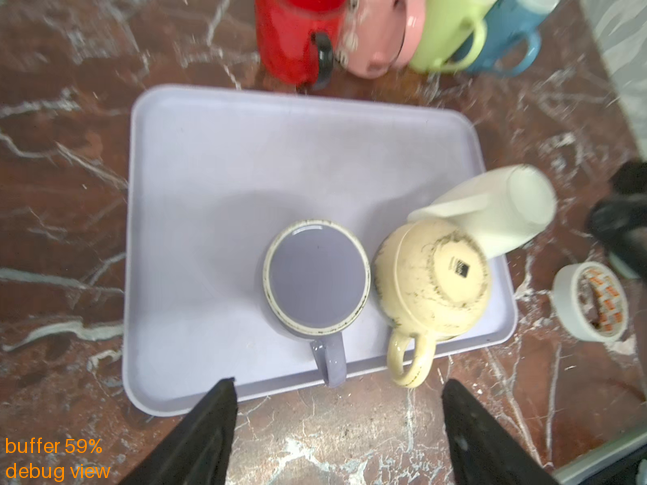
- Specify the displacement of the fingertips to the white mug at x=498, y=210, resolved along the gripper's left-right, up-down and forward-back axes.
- Right 13.5 cm, up 0.6 cm and forward 15.5 cm.
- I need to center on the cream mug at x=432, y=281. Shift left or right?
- Right.
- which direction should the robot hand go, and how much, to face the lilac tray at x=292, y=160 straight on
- Left 5.0 cm and up 3.0 cm.
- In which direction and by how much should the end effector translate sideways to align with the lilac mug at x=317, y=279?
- Left 1.5 cm.
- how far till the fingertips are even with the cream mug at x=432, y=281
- About 10.8 cm.
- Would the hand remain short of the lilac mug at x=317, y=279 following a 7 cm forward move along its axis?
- Yes.
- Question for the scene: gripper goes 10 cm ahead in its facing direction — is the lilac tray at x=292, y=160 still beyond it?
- Yes.
